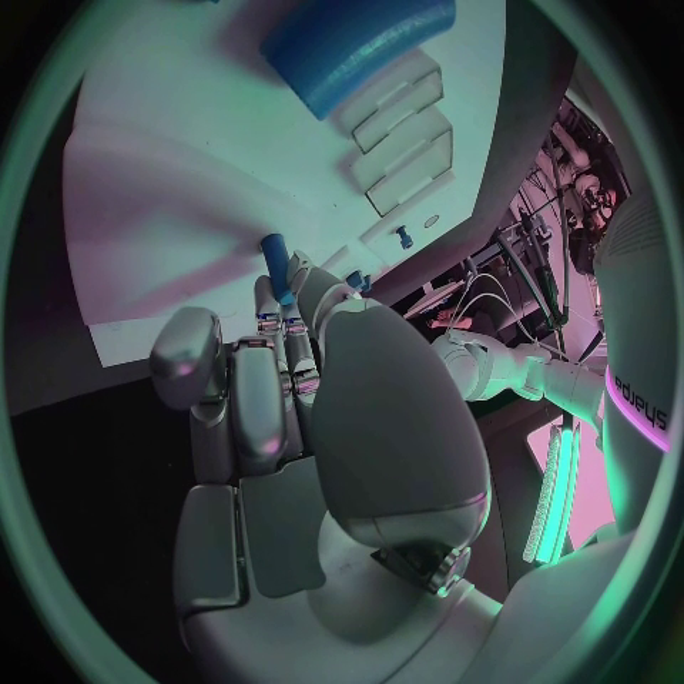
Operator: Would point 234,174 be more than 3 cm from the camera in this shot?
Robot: yes
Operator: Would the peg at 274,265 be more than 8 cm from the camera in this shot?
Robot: yes
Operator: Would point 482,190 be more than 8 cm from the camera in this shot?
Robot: yes
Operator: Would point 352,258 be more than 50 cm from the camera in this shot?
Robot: no
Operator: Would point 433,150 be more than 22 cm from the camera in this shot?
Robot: no
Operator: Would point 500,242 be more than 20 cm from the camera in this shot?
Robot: yes
